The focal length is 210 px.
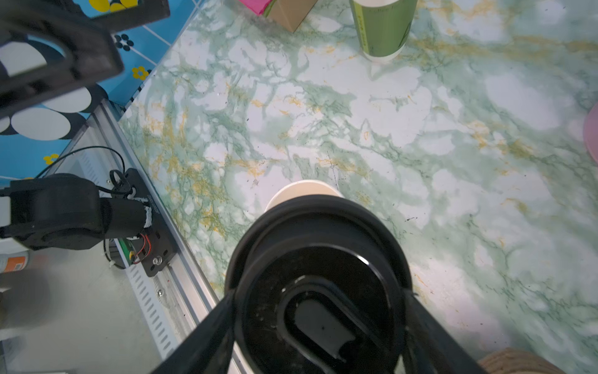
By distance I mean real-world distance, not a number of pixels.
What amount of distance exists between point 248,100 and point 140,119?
25.1 cm

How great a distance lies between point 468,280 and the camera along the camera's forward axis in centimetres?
23.1

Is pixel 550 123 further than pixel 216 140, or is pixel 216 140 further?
pixel 216 140

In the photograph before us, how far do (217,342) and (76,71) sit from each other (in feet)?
0.359

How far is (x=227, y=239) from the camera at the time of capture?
32.4 cm

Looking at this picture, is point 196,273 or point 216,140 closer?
point 196,273

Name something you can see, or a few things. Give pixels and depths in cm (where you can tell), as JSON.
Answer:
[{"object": "black round lid", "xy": [320, 268], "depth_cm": 8.3}, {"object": "cup", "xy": [304, 192]}]

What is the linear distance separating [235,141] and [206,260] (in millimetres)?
184

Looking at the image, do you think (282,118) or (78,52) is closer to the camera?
(78,52)

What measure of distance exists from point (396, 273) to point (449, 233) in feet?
0.619

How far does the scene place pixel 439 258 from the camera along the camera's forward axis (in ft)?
0.794

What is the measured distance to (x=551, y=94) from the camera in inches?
9.25

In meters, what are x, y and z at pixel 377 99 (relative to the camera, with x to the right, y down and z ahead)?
(0.093, -0.109, 0.292)

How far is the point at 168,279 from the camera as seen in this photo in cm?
34.3

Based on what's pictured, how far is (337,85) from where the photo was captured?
1.029 feet

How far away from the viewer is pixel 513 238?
0.225m

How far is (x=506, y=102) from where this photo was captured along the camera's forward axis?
0.247 metres

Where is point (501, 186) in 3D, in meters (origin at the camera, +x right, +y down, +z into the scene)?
(0.215, 0.003, 0.235)
